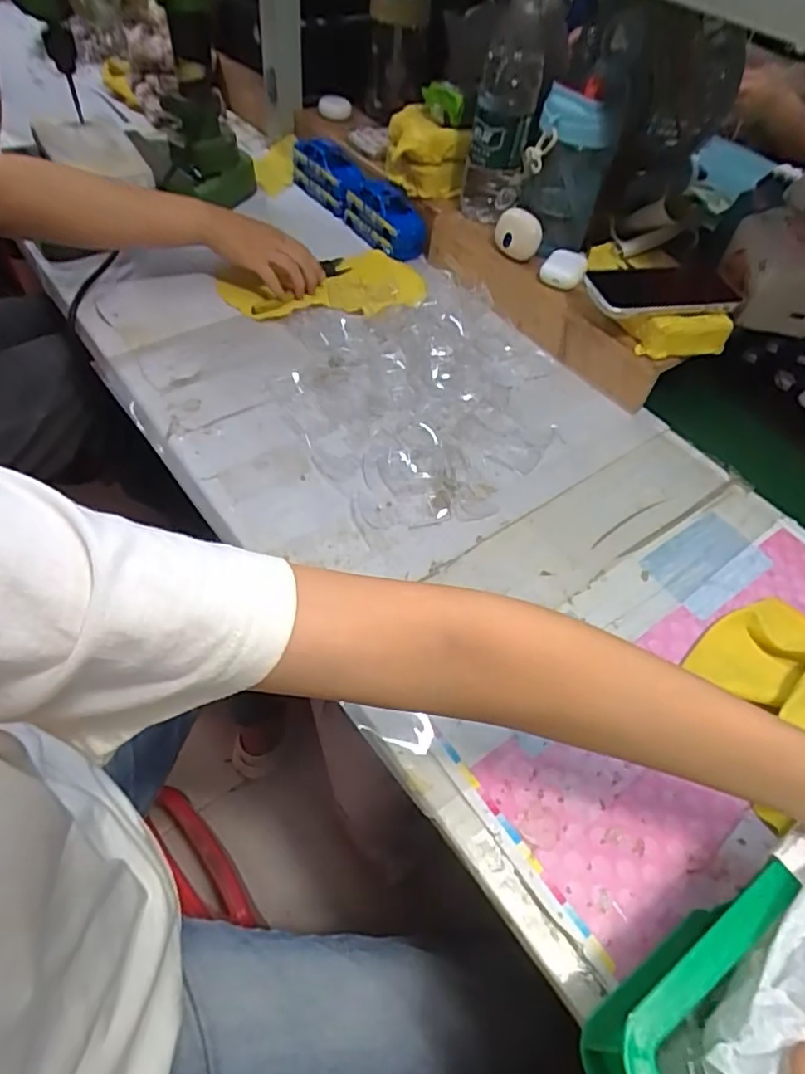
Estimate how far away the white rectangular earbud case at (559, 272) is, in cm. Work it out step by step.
Edge pixels: (538, 270), (586, 270)
True size ≈ 5.3 cm
Apparent size = 586 - 538 = 48 px
Focal length ≈ 600 px
Distance = focal length × true size / apparent size = 600 × 5.3 / 48 = 66.2 cm
